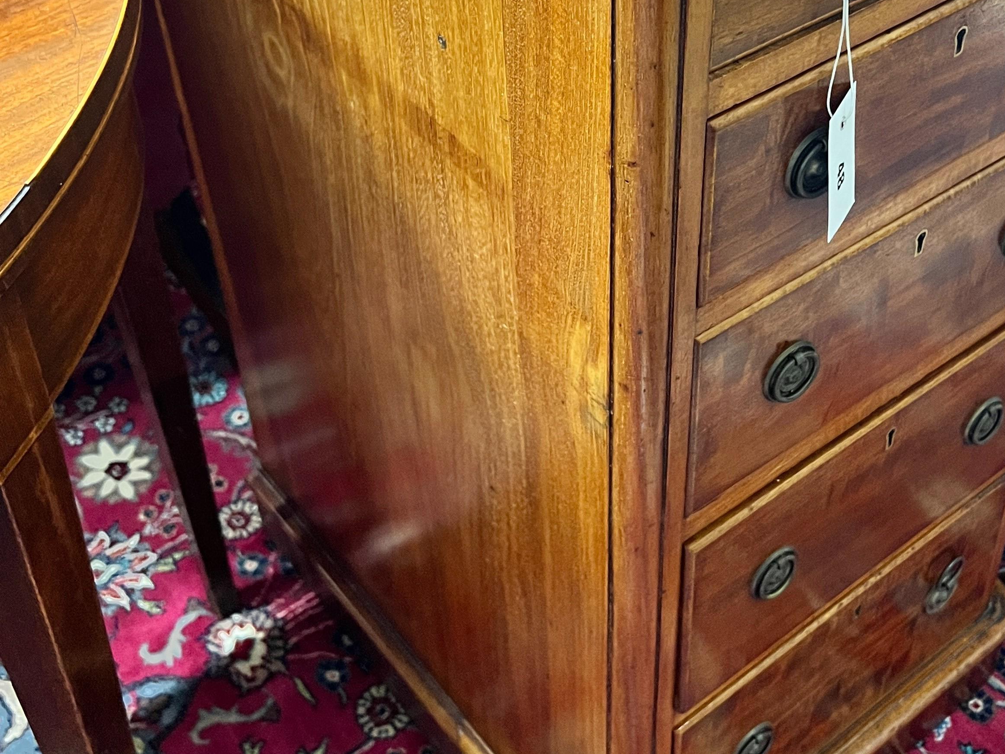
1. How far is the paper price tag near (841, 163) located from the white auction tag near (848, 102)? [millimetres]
30 mm.
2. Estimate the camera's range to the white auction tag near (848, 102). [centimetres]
92.9 cm.
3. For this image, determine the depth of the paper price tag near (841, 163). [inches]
37.1 in.
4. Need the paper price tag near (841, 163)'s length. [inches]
2.8 in.
